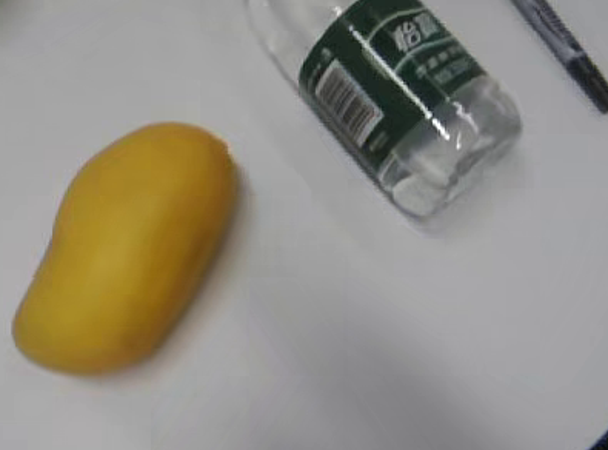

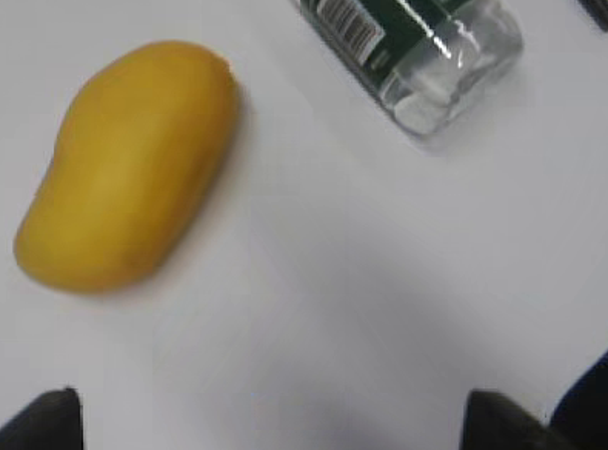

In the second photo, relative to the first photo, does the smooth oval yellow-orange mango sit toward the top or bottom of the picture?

top

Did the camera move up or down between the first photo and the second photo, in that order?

down

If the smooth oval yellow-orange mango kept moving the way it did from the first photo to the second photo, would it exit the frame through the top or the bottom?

the top

